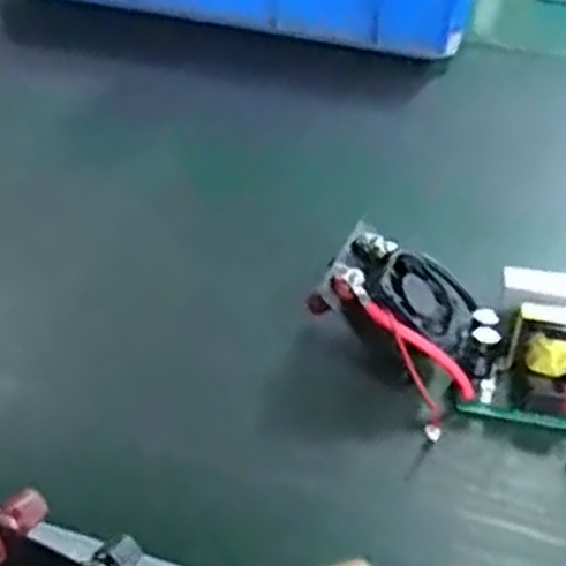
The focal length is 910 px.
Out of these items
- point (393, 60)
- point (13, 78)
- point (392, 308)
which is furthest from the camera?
point (393, 60)

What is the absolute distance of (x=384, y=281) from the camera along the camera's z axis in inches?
22.52

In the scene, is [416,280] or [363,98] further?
[363,98]

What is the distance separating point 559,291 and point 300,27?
522 mm

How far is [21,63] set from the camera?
3.008 ft

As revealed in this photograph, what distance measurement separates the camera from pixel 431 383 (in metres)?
0.593

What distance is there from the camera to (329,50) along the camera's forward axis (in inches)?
41.36

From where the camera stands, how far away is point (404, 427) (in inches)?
22.69

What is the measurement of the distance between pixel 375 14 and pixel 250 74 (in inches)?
7.82

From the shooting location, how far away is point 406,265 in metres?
0.601

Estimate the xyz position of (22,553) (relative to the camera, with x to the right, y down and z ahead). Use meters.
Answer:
(-0.106, 0.110, 0.373)

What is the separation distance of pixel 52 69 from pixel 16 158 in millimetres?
100

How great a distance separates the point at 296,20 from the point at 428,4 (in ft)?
0.507

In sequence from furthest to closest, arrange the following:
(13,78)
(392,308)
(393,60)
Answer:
(393,60), (13,78), (392,308)

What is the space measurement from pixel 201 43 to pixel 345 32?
18.9cm

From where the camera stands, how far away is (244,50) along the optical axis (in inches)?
42.53

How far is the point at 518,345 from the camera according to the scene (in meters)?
0.588

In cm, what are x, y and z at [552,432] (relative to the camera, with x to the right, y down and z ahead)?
(16.7, 9.2, 57.0)

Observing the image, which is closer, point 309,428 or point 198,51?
point 309,428

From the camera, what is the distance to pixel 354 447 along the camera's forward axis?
1.915 feet

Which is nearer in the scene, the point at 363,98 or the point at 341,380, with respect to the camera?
the point at 341,380

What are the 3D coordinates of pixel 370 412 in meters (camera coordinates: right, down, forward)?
(0.056, 0.082, 0.584)

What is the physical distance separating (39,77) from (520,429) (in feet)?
2.006
